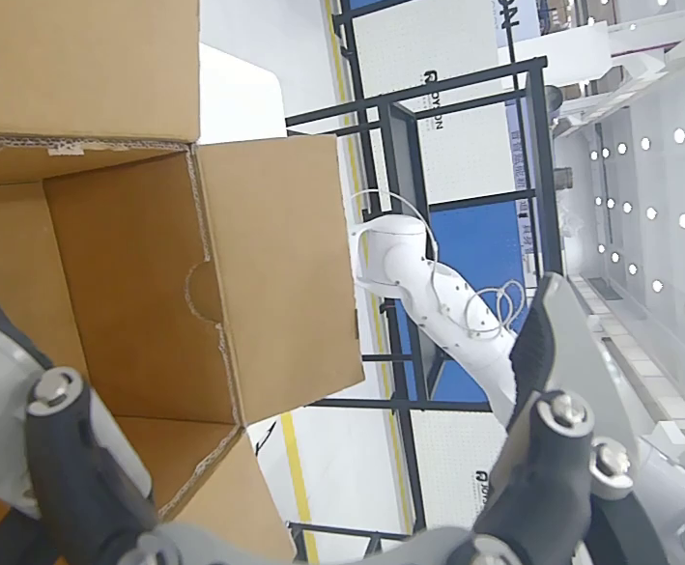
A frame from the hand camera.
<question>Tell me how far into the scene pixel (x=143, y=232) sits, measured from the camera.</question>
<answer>0.354 meters</answer>
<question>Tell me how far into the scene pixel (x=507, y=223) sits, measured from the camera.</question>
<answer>2.990 meters</answer>
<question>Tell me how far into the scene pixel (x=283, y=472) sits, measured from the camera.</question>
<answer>2.006 meters</answer>
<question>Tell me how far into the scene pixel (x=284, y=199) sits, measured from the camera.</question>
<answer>0.378 meters</answer>
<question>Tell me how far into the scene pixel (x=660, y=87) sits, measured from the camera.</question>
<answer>5.044 meters</answer>
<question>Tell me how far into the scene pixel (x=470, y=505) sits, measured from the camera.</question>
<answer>3.476 meters</answer>
